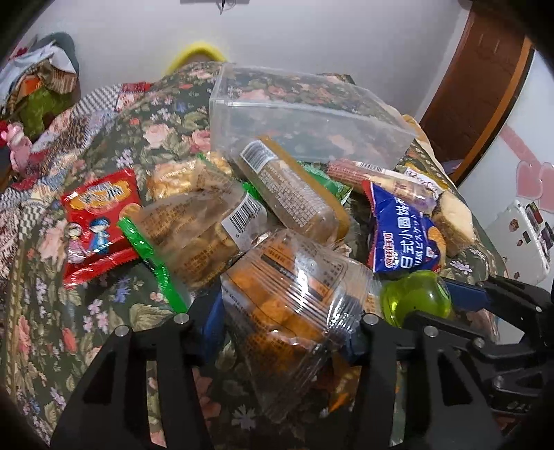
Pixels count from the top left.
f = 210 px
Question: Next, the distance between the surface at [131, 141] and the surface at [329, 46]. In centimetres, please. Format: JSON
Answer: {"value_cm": 152.7}

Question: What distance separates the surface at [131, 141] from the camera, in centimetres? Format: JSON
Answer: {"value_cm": 20.8}

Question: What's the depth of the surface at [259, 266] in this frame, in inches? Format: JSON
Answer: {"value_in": 3.8}

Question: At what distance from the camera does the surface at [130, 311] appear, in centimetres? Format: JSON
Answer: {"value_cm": 11.1}

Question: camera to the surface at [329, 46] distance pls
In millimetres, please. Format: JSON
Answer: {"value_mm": 1068}

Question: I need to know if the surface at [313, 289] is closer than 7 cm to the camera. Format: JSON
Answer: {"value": false}

